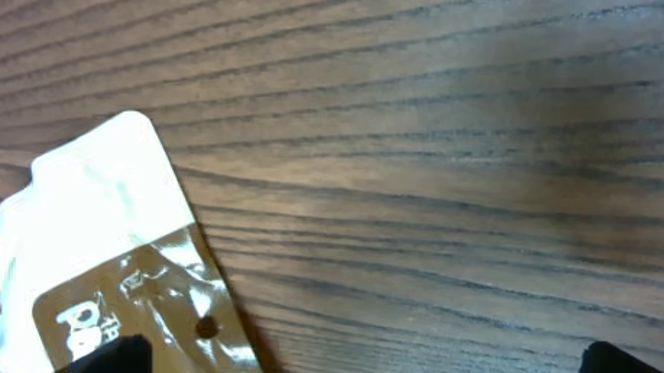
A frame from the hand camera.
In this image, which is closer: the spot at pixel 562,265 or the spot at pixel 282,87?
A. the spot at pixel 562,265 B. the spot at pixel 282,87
A
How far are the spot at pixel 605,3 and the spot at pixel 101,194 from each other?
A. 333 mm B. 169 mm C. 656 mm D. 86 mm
B
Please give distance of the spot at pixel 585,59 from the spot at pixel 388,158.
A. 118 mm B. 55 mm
B
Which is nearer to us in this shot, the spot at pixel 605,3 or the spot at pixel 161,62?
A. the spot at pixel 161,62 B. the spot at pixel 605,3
B
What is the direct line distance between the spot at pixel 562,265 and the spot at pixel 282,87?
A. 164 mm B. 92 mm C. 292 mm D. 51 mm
B
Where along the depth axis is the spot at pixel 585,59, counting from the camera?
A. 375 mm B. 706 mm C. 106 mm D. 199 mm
C
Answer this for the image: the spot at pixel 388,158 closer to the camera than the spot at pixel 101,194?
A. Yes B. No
A
